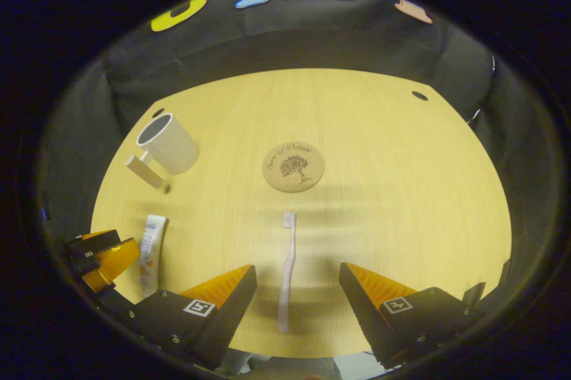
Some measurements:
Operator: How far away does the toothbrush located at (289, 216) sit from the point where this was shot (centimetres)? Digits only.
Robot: 22.8
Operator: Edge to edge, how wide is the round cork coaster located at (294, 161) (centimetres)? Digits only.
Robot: 9.7
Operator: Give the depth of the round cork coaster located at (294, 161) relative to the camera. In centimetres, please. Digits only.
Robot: 26.3
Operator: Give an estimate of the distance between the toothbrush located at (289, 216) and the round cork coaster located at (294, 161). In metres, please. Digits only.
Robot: 0.098
